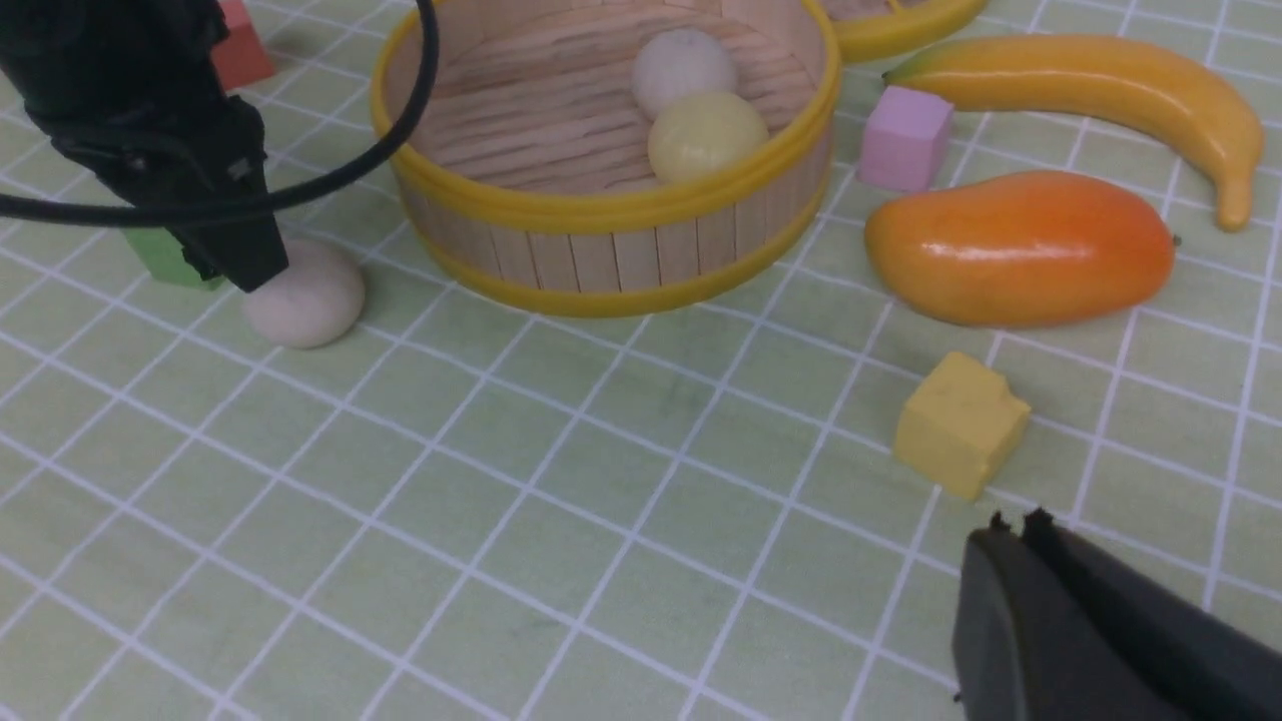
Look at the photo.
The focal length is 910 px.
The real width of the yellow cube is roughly 4.1 cm.
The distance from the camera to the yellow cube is 33.0 cm.
